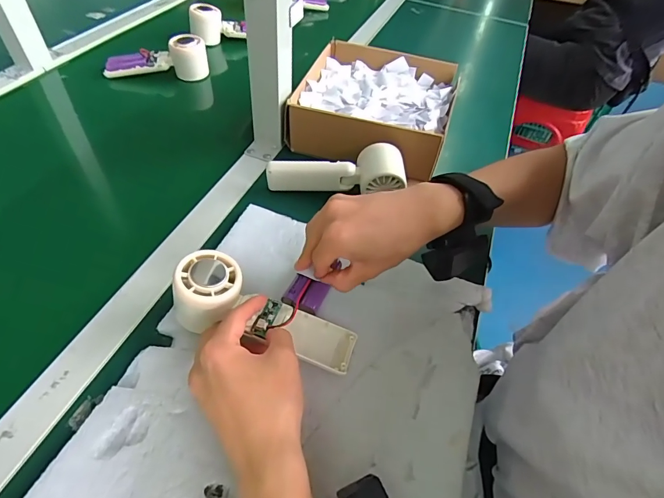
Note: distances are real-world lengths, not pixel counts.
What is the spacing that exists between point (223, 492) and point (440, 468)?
16.1cm

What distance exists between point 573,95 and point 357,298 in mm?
1186

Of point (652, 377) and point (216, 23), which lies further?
point (216, 23)

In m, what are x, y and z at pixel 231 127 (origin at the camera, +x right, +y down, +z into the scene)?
(-0.194, -0.235, 0.756)

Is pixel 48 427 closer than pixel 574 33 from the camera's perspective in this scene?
Yes

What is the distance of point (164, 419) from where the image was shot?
30.5 cm

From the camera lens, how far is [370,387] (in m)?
0.341

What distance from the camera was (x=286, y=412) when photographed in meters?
0.250

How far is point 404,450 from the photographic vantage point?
0.307 metres

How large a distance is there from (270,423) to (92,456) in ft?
0.491

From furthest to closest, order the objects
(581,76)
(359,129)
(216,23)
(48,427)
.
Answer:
(581,76) → (216,23) → (359,129) → (48,427)

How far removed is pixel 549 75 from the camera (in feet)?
3.946

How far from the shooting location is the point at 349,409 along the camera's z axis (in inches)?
12.91

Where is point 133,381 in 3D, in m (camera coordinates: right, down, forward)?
(-0.164, 0.110, 0.321)

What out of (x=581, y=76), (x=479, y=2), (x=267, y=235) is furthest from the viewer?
(x=479, y=2)

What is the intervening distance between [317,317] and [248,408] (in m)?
0.127

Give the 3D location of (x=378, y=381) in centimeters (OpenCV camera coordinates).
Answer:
(4.0, 11.5, 34.4)

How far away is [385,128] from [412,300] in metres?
0.212

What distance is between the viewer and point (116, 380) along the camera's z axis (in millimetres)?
327

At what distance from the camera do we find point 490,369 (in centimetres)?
48.7

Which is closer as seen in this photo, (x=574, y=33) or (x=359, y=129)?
(x=359, y=129)

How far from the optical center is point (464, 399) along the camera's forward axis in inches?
13.17

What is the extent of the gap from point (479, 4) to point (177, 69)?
3.642 ft
